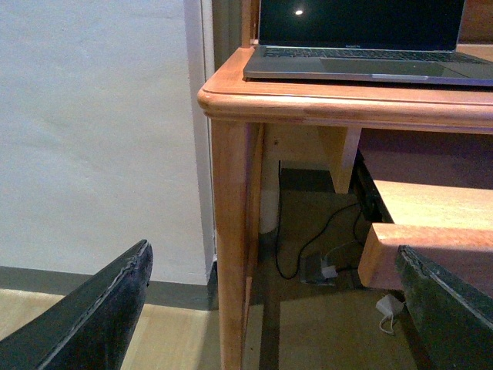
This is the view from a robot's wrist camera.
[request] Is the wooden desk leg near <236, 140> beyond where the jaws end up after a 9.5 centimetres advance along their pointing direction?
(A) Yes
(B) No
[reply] (A) Yes
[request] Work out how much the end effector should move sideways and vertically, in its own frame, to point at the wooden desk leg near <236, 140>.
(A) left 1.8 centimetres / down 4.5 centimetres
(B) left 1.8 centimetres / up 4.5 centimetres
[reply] (A) left 1.8 centimetres / down 4.5 centimetres
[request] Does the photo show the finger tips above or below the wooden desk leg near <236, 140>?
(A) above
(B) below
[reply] (B) below
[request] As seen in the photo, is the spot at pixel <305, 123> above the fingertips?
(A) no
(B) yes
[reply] (B) yes
